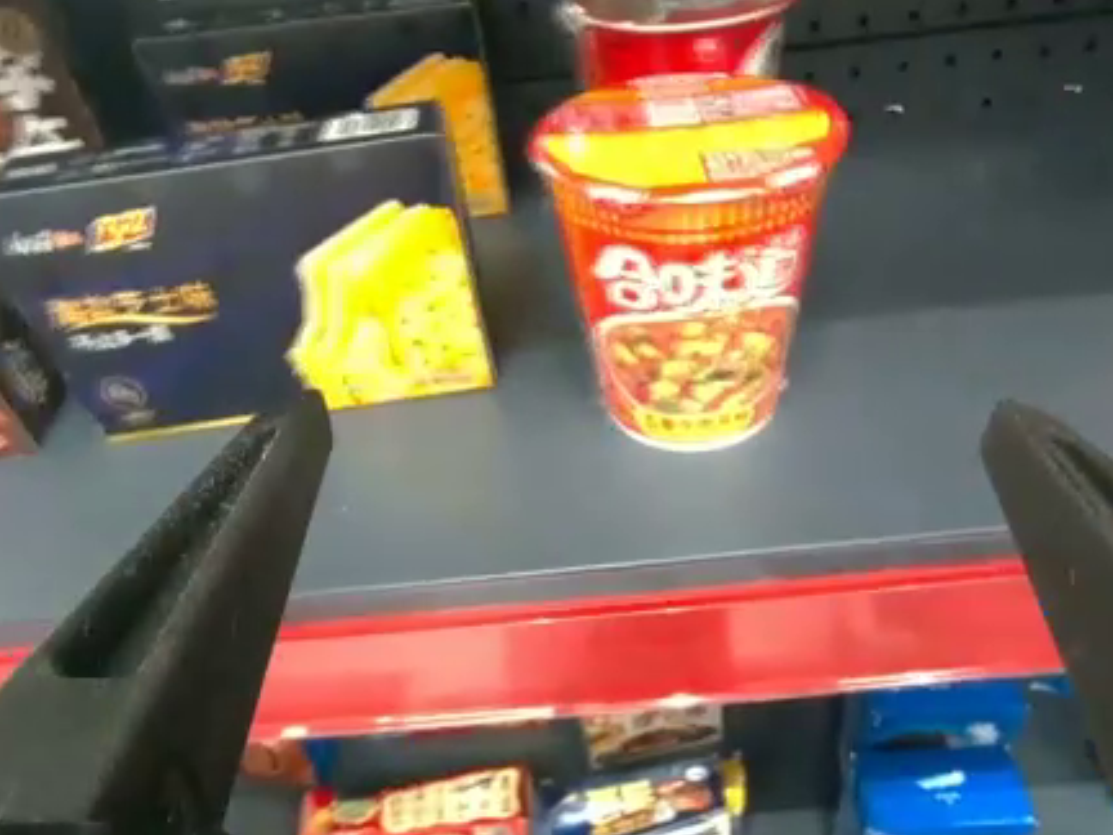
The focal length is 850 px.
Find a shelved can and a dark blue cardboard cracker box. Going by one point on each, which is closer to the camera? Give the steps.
Shelved can: at (684, 161), depth ≈ 24.0 cm
Dark blue cardboard cracker box: at (173, 266), depth ≈ 29.3 cm
Comparison: 24.0 < 29.3
Closer to the camera: shelved can
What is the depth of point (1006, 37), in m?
0.449
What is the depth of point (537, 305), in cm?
38.8
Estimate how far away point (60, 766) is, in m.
0.066
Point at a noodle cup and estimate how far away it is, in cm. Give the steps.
Position in the image: (720, 45)
Opposite edges: (573, 42), (779, 42)
Apparent size = 779 - 573 = 206 px
Physical size ≈ 8.6 cm
Depth = focal length · physical size / apparent size = 850 · 8.6 / 206 = 35.5 cm
